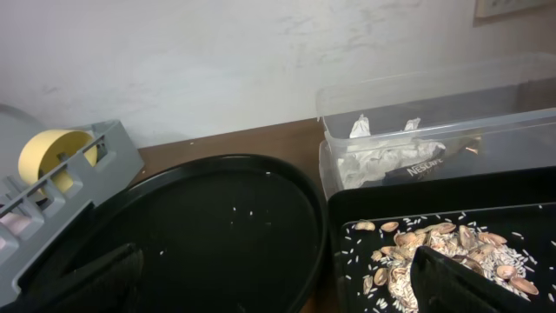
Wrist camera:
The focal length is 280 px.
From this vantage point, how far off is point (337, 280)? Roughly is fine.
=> 10 inches
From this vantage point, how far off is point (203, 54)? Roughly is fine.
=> 22 inches
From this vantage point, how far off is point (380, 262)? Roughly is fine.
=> 11 inches
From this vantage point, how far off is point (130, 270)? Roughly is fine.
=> 3 inches
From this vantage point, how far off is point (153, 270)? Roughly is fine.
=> 13 inches
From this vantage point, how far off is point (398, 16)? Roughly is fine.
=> 20 inches
